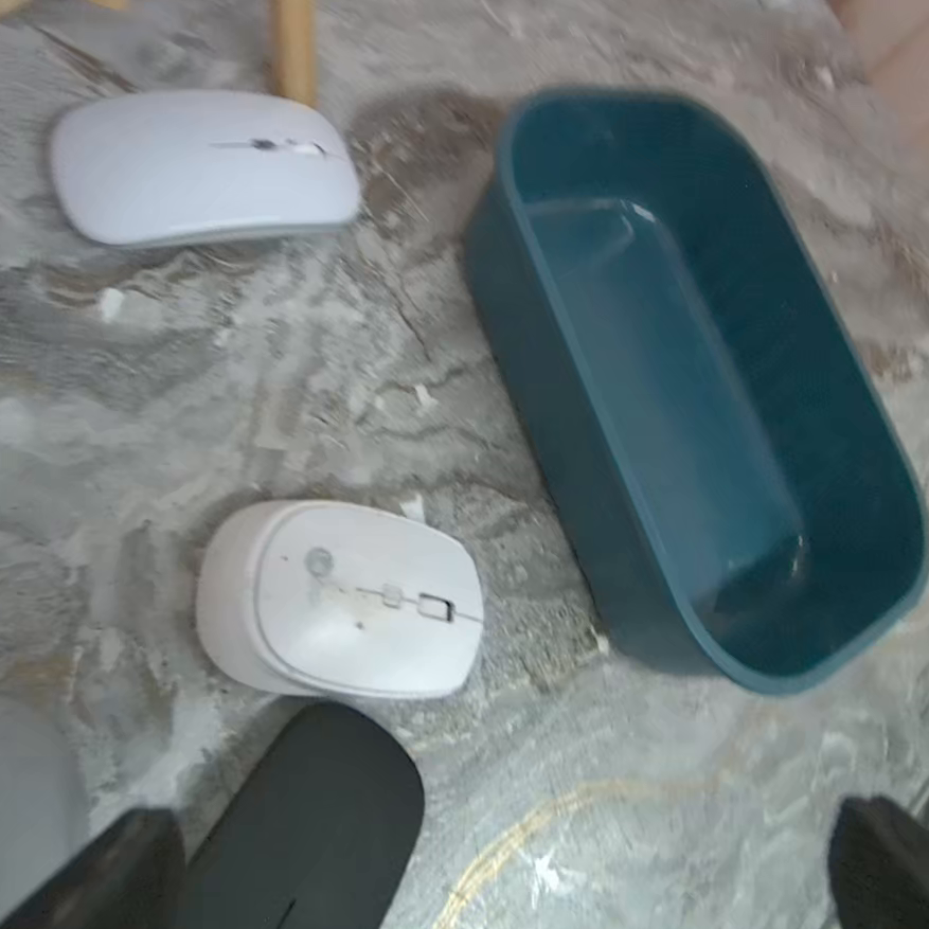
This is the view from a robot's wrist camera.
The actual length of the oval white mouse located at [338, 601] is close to 3.8 in.
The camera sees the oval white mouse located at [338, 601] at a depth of 8.8 in.
